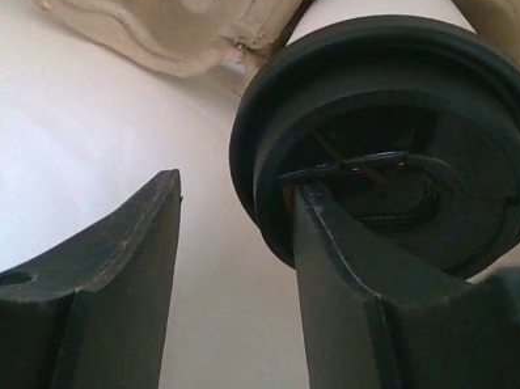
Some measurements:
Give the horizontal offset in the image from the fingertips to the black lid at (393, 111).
right by 4.2 cm
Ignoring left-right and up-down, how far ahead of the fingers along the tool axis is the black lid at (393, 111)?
0.7 cm
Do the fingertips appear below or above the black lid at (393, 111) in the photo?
below
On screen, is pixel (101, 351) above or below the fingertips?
below
